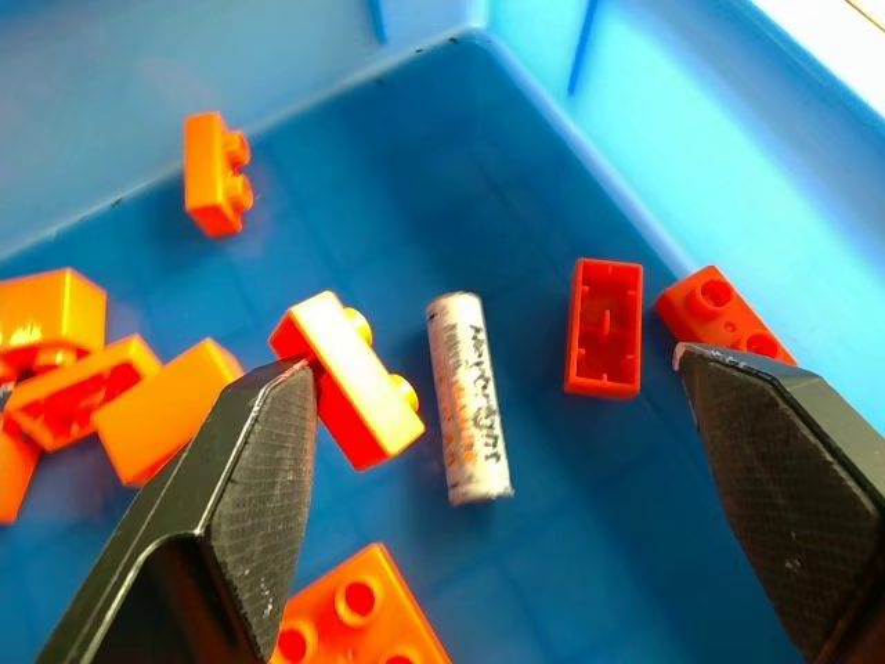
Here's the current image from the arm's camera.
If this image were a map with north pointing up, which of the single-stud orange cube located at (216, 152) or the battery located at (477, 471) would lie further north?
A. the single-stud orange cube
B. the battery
A.
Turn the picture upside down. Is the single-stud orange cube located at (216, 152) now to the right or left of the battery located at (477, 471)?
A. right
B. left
A.
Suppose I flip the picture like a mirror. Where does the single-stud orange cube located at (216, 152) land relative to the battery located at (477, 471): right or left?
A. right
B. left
A.
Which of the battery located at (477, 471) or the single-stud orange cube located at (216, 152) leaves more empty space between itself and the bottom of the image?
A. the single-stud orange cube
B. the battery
A.
